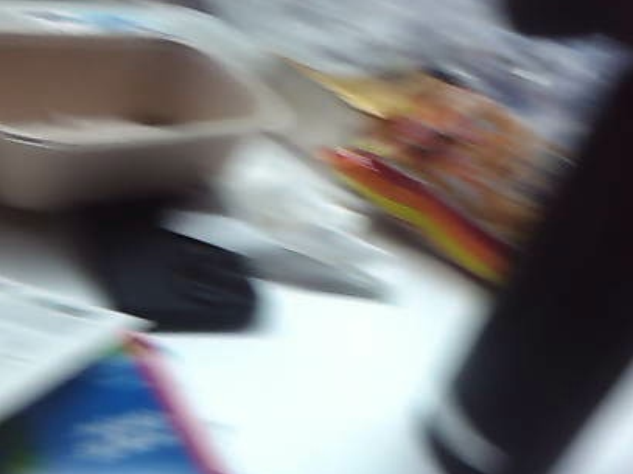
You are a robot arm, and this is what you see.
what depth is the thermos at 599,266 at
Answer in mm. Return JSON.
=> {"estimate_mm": 243}
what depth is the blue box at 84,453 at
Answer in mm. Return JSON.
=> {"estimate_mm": 216}
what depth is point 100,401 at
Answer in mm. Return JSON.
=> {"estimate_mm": 234}
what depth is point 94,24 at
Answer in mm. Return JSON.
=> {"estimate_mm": 492}
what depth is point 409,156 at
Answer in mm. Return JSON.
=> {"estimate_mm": 439}
